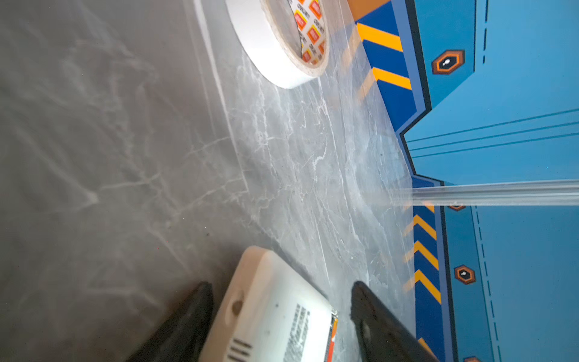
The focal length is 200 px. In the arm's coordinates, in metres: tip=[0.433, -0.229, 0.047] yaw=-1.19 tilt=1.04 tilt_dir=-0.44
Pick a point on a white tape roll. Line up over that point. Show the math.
White tape roll: at (282, 67)
Where the gripper would land: (277, 293)
Error right in the picture ≈ 0.018 m
Error up in the picture ≈ 0.125 m
Picture right, in the arm's axes = (cos(yaw), sin(yaw)) = (cos(-1.19), sin(-1.19)) = (0.372, -0.928)
Picture up, in the arm's axes = (-sin(yaw), cos(yaw)) = (0.928, 0.372)
Move = error right × picture right + error up × picture up = 0.018 × (0.372, -0.928) + 0.125 × (0.928, 0.372) = (0.123, 0.030) m
Goal = tip + move = (0.433, -0.229) + (0.123, 0.030) = (0.556, -0.199) m
Length of the move = √(0.123² + 0.030²) = 0.127 m
Lined up before the move (within 0.02 m)? 0.127 ≥ 0.02, so no
